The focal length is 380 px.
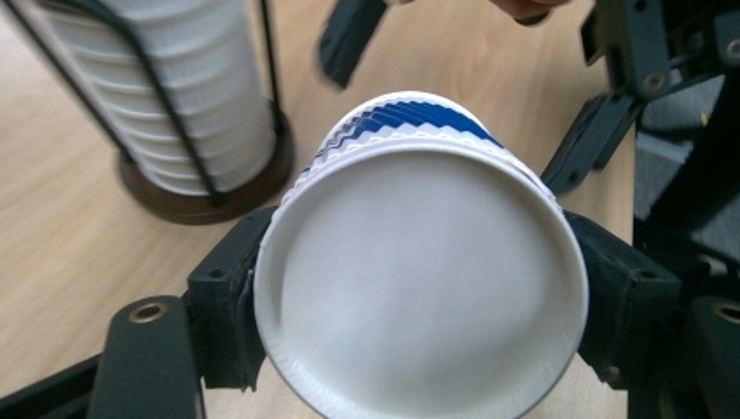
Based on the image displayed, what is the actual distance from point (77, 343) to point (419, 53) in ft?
1.011

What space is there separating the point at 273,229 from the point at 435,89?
0.262 meters

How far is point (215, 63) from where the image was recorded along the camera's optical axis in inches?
6.34

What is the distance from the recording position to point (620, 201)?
253mm

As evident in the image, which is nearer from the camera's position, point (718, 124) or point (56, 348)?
point (56, 348)

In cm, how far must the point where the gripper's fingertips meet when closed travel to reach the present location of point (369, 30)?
7.8

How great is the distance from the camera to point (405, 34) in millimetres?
340

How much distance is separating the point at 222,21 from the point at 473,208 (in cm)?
13.8

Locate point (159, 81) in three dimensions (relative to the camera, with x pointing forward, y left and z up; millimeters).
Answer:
(144, 81, 49)

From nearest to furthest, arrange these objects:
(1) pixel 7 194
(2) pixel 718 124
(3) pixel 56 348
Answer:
(3) pixel 56 348 < (1) pixel 7 194 < (2) pixel 718 124

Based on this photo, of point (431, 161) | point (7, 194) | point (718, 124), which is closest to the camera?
point (431, 161)

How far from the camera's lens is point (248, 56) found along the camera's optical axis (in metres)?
0.179

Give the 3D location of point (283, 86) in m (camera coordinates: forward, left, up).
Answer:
(0.291, 0.067, 0.095)

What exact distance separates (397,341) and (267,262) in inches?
1.19

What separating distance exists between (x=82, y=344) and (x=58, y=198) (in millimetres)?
95

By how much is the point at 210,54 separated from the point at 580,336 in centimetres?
16.2

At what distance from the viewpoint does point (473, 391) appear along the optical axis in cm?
7.8

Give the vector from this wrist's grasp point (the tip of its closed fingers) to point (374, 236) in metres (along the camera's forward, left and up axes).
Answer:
(-0.042, 0.009, 0.002)

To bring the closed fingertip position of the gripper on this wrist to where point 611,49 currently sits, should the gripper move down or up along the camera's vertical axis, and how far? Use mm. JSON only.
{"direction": "up", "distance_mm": 60}

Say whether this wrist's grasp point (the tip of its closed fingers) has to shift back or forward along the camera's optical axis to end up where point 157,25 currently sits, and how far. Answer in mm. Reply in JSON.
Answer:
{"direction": "forward", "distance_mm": 21}

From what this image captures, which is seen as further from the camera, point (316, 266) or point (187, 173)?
point (187, 173)

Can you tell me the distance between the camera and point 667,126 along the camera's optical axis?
48.84 inches

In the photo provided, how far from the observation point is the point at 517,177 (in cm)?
6.5

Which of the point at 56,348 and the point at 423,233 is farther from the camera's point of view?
the point at 56,348

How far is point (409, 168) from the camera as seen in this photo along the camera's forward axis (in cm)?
6.7

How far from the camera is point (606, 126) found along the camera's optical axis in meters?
0.121

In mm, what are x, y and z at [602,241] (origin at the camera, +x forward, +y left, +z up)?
(80, -49, -7)
